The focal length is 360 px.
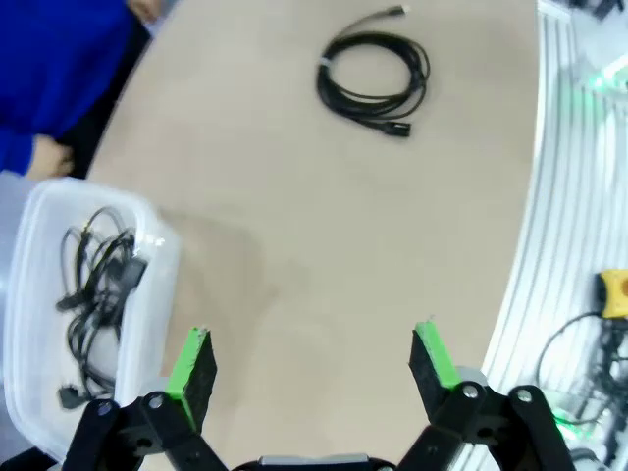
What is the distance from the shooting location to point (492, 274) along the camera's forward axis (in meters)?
0.374

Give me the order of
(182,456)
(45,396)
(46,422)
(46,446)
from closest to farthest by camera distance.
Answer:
(182,456), (46,446), (46,422), (45,396)

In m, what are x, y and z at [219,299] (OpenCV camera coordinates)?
(-0.111, 0.069, 0.409)

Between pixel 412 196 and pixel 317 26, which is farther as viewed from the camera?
pixel 317 26

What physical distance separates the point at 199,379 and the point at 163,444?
1.55 inches

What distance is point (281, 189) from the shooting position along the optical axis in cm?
41.6

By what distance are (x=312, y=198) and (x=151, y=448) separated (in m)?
0.346

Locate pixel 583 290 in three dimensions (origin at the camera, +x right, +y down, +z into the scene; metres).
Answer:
(0.466, 0.086, 0.485)

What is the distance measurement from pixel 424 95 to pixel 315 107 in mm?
138

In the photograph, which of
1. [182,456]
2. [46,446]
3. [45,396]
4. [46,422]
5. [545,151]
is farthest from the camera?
[545,151]

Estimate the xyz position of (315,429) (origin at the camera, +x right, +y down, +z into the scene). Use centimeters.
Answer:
(0.3, 22.0, 37.8)

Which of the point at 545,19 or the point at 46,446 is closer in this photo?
the point at 46,446

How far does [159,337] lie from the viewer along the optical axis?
1.262ft

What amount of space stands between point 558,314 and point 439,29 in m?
0.486

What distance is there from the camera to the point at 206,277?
41.4cm

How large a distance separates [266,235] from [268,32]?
0.297m

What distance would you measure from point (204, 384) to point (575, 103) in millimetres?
756

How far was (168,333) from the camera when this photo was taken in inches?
16.10

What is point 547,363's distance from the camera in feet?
1.571

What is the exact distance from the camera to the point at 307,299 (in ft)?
1.301

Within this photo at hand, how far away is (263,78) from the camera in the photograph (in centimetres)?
44.0

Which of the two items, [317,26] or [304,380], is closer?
[304,380]

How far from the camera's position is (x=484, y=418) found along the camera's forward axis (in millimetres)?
85
